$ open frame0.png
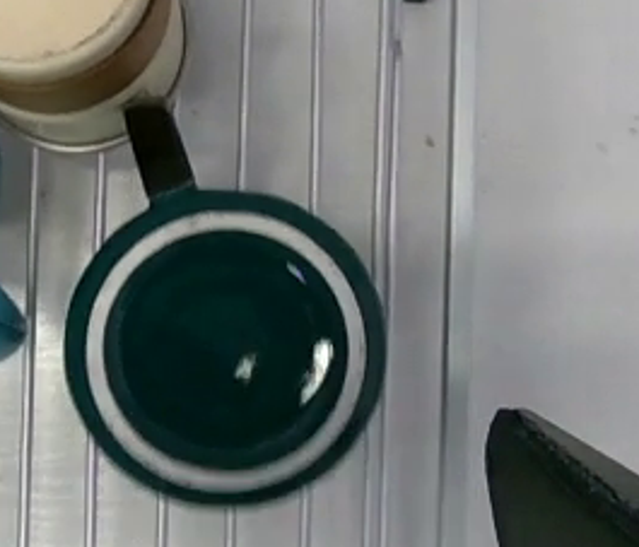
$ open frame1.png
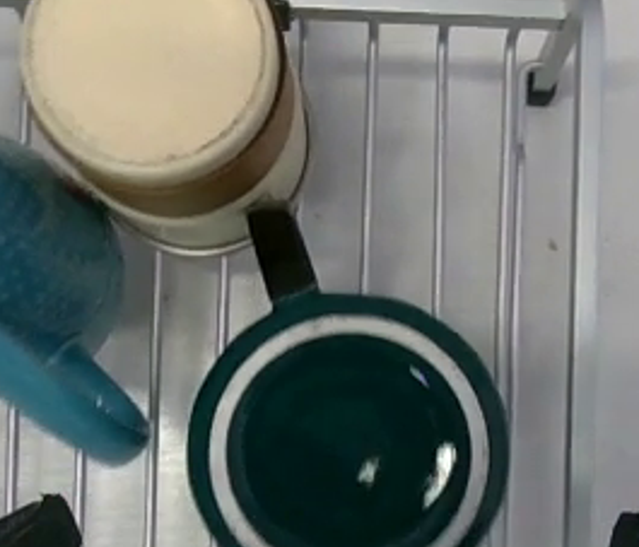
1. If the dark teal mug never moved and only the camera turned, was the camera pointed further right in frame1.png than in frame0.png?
no
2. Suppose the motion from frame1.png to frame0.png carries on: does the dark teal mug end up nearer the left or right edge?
left
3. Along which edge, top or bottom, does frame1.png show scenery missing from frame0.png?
top
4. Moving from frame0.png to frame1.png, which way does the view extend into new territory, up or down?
up
